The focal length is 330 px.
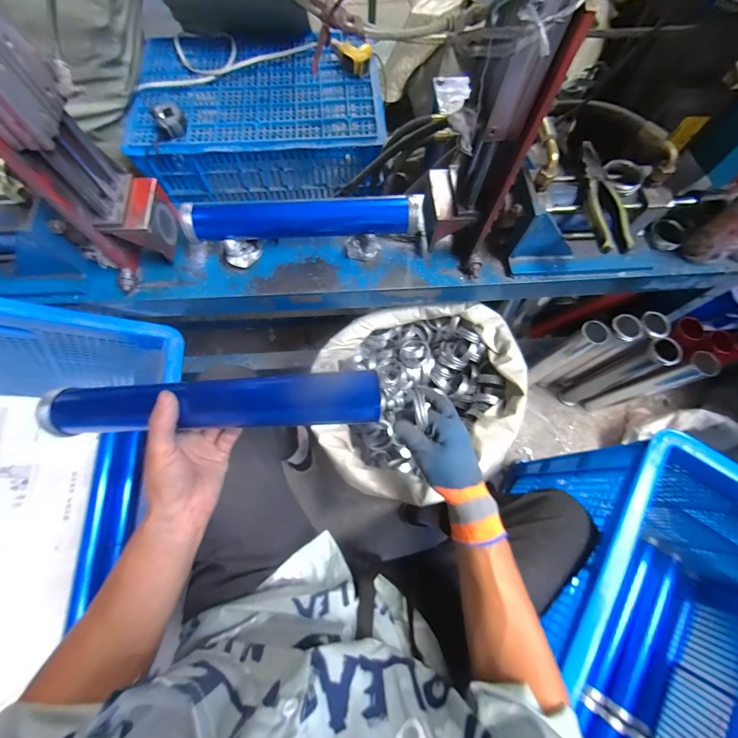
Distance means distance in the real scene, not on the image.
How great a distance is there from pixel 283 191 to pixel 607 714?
1429 millimetres

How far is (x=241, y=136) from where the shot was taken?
82.3 cm

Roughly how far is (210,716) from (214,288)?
508mm

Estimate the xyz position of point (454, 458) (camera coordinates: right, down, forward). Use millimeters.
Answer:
(104, 108, 400)

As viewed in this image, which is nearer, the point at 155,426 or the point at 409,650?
the point at 155,426

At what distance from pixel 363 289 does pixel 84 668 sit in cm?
52.1

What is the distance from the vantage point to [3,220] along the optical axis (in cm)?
47.4

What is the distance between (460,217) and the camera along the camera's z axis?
47.7 cm

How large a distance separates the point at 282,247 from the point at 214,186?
1.727 ft

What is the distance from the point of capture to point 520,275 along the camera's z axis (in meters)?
0.555

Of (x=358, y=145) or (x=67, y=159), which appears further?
(x=358, y=145)

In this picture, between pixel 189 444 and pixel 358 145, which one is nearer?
pixel 189 444

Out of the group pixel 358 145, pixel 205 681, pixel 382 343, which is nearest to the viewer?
pixel 205 681

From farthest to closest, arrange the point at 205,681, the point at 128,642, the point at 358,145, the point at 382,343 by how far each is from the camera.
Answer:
the point at 358,145, the point at 382,343, the point at 128,642, the point at 205,681

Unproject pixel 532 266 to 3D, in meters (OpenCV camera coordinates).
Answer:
(0.274, -0.172, 0.554)

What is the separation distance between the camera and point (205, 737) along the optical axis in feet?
0.721

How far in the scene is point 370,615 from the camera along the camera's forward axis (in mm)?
421

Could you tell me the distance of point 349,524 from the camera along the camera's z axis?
2.835 ft

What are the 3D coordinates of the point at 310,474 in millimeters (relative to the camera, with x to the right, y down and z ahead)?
(-161, 290, 911)

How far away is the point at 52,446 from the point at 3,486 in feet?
0.370

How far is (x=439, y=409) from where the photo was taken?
447 mm

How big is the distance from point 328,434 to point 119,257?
0.422 metres

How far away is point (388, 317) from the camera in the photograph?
63.5cm
